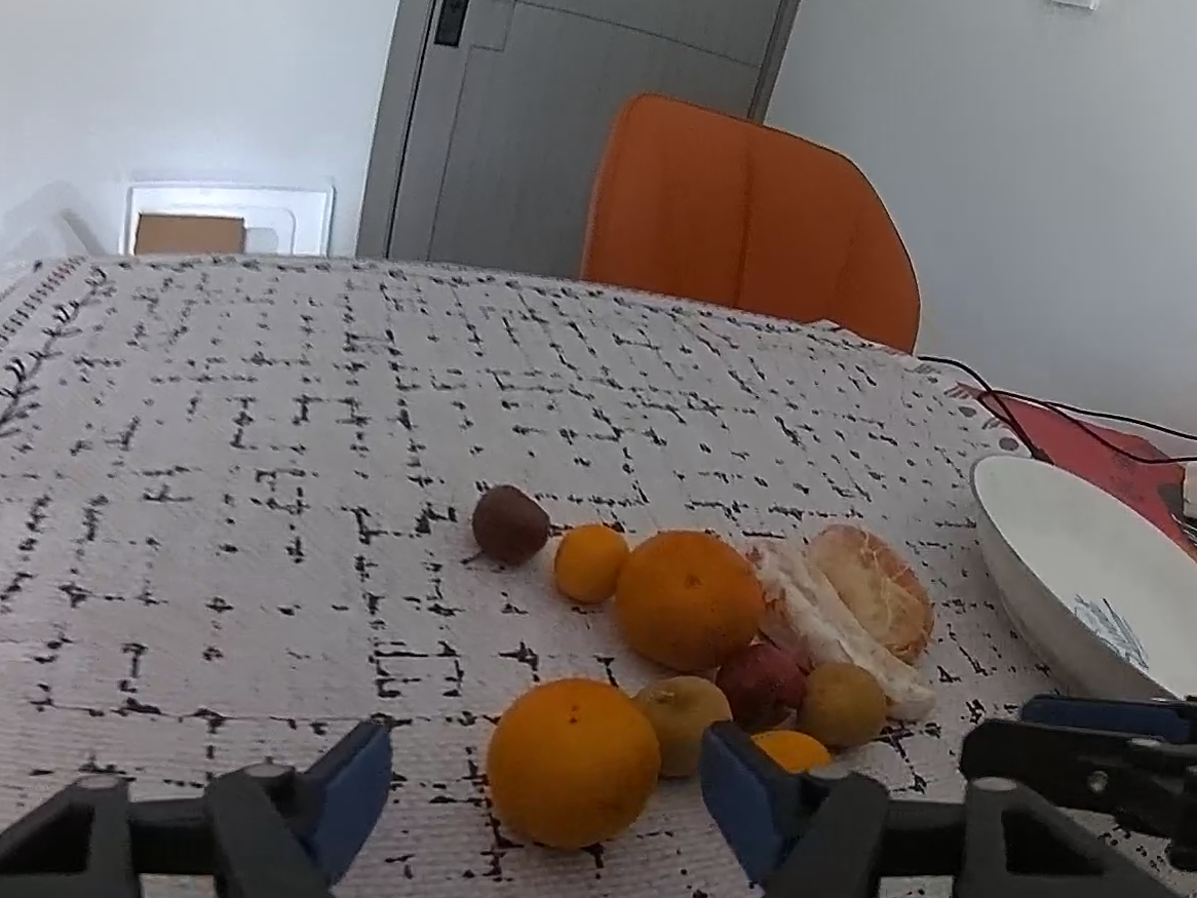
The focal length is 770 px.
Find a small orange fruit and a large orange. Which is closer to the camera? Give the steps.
Small orange fruit: pixel (588, 562), depth ≈ 23.0 cm
Large orange: pixel (686, 595), depth ≈ 20.9 cm
Comparison: 20.9 < 23.0
Closer: large orange
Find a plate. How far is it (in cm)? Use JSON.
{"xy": [1124, 618], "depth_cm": 31.7}
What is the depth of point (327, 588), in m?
0.218
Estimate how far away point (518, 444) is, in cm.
30.2
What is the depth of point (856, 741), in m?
0.206
